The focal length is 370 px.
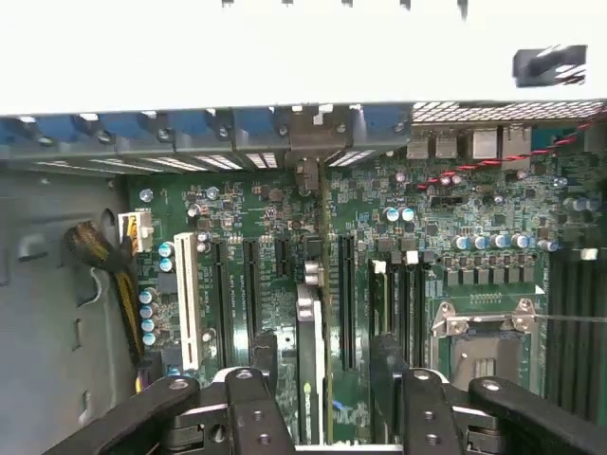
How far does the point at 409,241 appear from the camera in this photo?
0.795ft

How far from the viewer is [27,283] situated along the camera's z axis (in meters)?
0.152

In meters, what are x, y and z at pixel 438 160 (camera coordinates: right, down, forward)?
(0.088, -0.046, 0.242)

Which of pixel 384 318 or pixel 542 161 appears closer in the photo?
pixel 384 318

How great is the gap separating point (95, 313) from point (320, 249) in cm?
12.9

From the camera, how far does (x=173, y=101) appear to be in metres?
0.088

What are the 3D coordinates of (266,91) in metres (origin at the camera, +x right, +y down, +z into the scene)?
(-0.009, -0.034, 0.089)

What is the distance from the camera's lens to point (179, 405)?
0.092m

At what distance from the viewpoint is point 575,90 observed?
93mm

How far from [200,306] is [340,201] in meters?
0.115

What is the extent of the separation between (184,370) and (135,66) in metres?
0.208

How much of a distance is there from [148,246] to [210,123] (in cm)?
13.5

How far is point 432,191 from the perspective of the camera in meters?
0.244

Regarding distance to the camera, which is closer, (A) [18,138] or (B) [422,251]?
(A) [18,138]

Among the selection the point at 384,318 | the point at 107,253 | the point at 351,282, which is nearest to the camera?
the point at 107,253

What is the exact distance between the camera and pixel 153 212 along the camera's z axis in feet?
0.782

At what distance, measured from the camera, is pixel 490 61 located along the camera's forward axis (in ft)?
0.297
